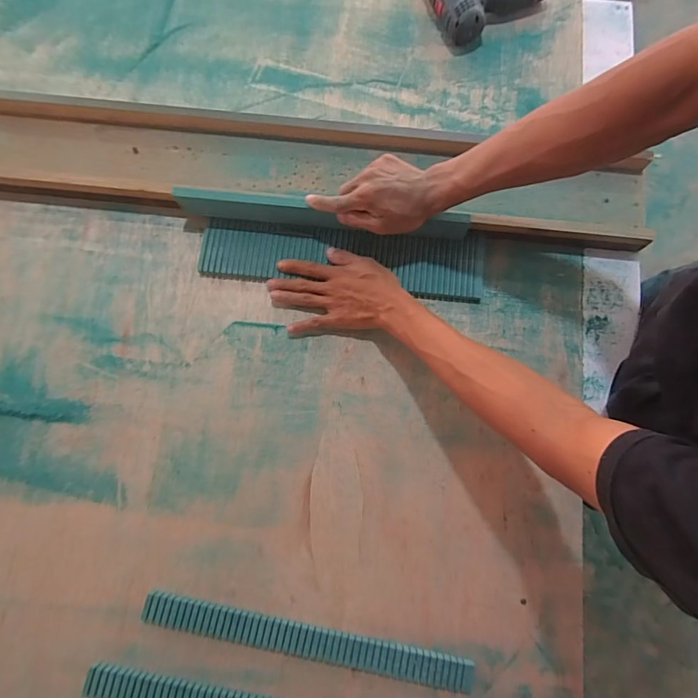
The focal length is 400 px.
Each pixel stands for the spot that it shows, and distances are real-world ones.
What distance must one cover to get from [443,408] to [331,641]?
0.307 metres

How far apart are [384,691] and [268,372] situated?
16.24 inches

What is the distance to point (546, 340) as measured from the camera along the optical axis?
0.544m

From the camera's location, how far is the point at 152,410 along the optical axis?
0.565 metres

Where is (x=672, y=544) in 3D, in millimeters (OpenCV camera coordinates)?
(198, 119, 228)

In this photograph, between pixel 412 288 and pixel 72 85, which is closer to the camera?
pixel 412 288

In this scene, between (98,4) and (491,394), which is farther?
(98,4)

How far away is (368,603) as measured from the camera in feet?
1.610

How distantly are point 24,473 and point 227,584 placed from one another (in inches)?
11.78

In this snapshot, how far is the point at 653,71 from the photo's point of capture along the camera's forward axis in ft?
1.003

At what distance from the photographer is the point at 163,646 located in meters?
0.501

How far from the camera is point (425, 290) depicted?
55.8 centimetres

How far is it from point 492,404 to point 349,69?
0.587 metres

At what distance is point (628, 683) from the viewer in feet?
3.615

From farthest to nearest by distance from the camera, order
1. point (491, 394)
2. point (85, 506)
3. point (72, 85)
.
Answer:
point (72, 85), point (85, 506), point (491, 394)

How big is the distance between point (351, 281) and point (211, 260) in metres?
0.206

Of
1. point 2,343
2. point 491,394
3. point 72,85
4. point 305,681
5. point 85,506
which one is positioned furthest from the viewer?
point 72,85

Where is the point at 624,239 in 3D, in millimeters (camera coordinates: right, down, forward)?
(386, -152, 529)

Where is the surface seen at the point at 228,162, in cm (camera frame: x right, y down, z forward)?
(-17.2, -27.4, 61.6)

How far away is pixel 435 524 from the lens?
50.5cm

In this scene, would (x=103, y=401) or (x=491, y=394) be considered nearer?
(x=491, y=394)

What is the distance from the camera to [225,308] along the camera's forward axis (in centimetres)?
58.8

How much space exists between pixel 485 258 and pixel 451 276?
59 millimetres
